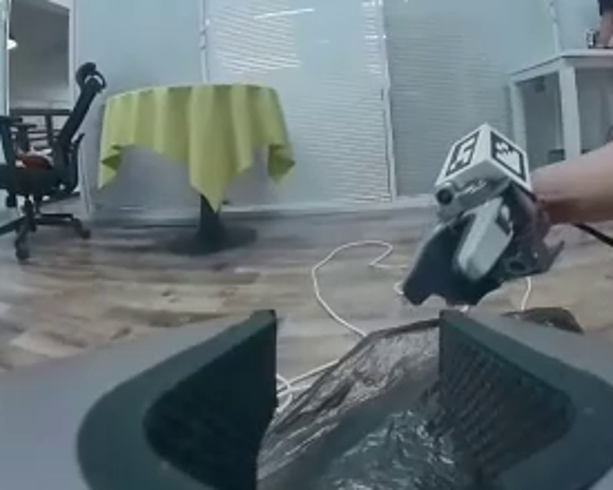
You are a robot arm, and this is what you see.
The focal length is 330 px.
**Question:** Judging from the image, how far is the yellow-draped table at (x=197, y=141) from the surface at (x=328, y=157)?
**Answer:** 0.96 m

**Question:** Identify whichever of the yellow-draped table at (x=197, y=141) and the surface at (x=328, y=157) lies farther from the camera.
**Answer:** The surface at (x=328, y=157)

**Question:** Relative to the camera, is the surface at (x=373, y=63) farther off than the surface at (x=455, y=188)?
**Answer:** Yes

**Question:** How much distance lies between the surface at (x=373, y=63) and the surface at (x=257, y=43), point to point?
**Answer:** 0.73 m

